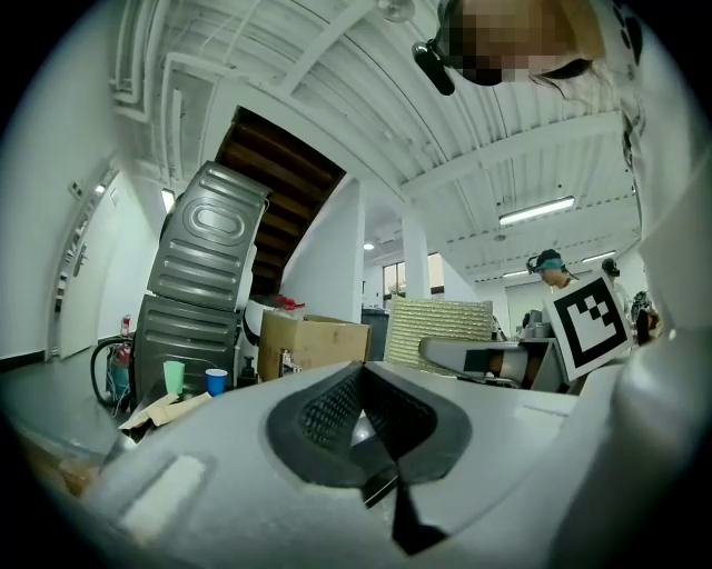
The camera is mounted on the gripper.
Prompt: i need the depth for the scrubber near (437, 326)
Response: The scrubber near (437, 326) sits about 6.7 in away.

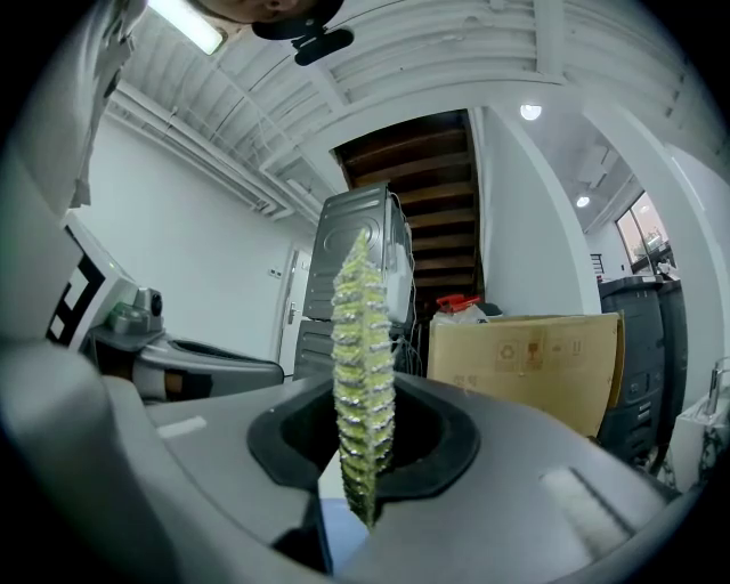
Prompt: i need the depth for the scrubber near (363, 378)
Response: The scrubber near (363, 378) sits about 2.7 in away.

